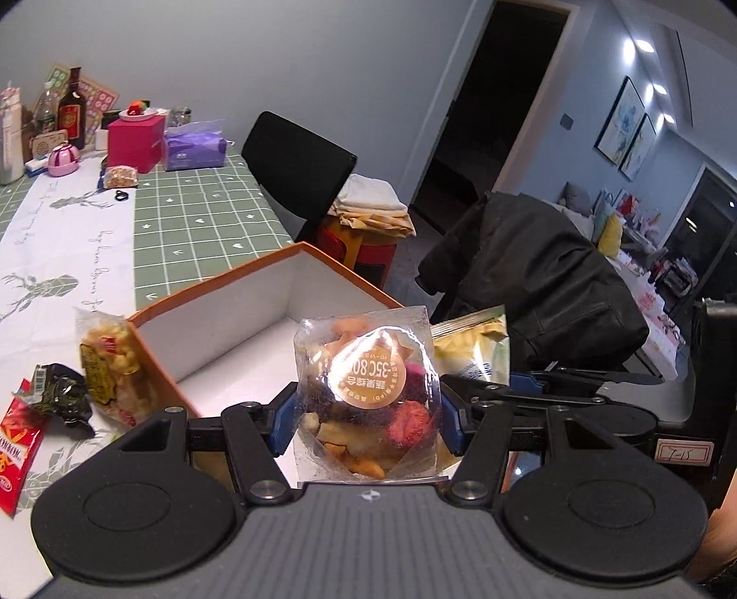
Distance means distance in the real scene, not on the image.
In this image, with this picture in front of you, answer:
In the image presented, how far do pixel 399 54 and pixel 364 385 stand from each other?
1.300 meters

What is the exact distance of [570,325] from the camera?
574mm

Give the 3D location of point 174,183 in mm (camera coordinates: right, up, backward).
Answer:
(-419, 269, -617)

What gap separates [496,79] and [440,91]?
136.8 centimetres

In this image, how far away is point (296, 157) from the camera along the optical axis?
74.3cm

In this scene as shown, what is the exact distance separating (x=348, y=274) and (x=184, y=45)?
0.917m

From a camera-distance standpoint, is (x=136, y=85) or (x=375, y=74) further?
(x=375, y=74)

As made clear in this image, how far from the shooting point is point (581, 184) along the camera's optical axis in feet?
8.067

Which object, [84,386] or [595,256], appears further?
[595,256]

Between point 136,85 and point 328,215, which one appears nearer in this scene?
point 136,85

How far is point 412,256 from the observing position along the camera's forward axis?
2.217 meters

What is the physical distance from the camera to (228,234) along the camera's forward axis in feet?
1.752

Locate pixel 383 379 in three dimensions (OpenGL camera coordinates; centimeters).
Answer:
(0.6, -2.9, -13.8)

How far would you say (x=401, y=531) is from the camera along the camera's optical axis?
50 millimetres

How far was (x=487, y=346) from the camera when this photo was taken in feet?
0.717

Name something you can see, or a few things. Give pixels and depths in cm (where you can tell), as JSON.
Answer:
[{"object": "red packet", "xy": [16, 456]}, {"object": "foil bag", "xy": [475, 350], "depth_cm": 21.6}, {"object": "orange box", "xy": [217, 281], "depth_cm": 28.6}, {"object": "yellow snack packet", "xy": [113, 369], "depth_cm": 21.5}, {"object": "dark packet", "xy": [62, 396]}]

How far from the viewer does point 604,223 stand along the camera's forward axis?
2.686m

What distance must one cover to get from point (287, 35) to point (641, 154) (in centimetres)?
389.4
